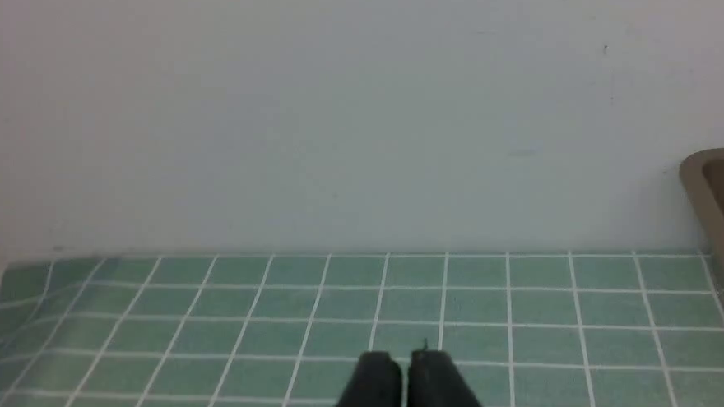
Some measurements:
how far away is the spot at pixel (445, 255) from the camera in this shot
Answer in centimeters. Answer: 59.1 centimeters.
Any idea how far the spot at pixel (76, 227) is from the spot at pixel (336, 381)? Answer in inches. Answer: 12.3 inches.
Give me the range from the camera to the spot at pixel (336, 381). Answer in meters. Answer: 0.457 meters.
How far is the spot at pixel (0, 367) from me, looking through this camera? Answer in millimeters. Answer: 461 millimeters.
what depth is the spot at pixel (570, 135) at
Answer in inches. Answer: 21.2 inches.
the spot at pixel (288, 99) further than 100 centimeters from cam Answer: No.
